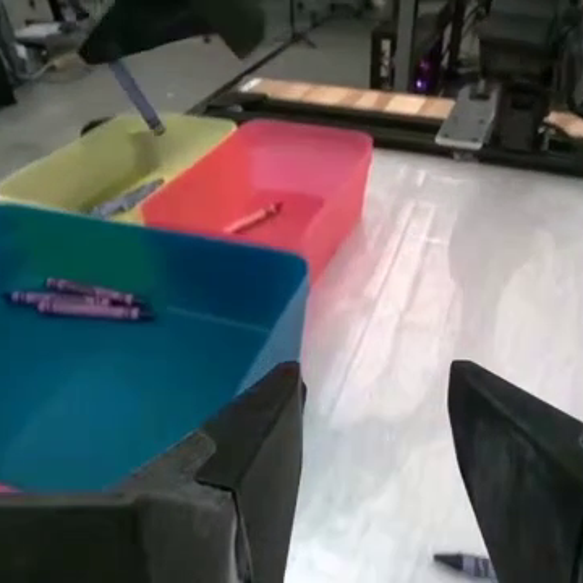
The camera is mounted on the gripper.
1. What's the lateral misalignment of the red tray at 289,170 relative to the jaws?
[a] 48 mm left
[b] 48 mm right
a
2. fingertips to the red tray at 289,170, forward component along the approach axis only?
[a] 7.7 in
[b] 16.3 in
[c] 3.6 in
b
